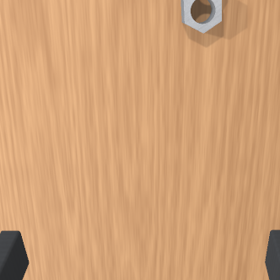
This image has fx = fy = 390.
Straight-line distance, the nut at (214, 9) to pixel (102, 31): 7.9 centimetres.
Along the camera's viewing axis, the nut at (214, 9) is 26.3 centimetres out.
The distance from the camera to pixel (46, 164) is 30.9 centimetres.
